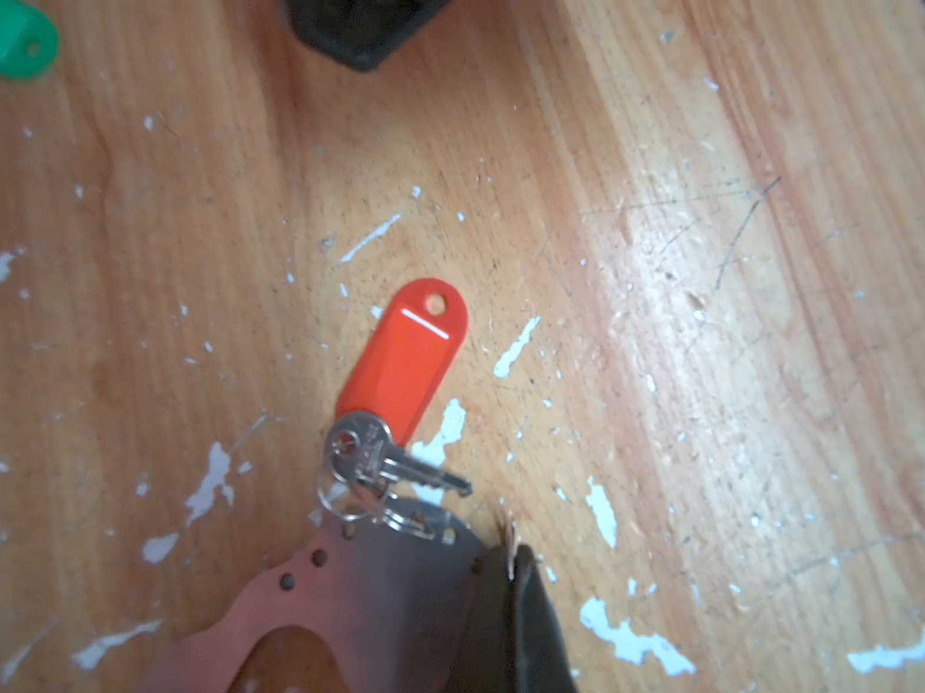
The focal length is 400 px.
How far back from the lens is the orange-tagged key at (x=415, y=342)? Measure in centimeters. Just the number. 10.9
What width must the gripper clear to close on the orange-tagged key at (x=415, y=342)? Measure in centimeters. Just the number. 2.2
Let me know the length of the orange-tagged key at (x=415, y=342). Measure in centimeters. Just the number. 3.9
